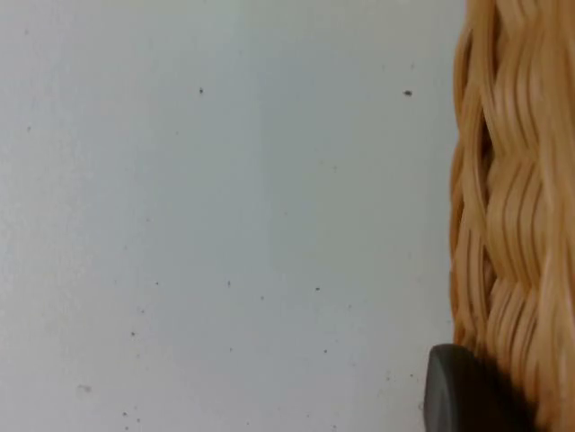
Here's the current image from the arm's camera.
Find the woven wall. Give the pixel, then the depth in mm. It may not be in the frame, in which case answer "null".
Answer:
column 513, row 225, 95 millimeters
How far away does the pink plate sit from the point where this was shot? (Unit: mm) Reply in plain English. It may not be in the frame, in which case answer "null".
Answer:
null
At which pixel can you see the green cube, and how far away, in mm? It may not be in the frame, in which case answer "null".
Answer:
null
